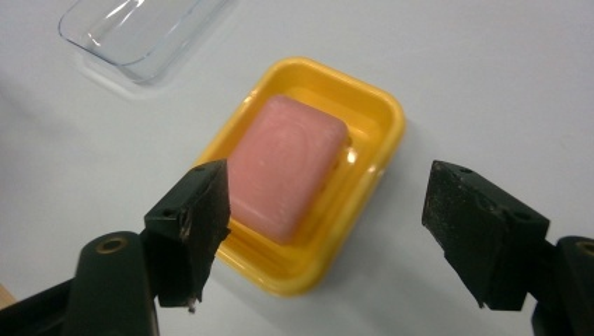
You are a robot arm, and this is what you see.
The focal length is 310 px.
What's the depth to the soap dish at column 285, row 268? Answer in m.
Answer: 0.166 m or so.
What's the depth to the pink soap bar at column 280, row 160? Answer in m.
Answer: 0.163 m or so.
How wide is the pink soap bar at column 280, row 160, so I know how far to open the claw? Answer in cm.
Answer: It measures about 5.1 cm.
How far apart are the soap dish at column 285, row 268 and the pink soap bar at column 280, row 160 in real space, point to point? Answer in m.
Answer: I get 0.059 m.
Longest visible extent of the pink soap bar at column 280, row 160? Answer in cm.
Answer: It's about 7.5 cm long.
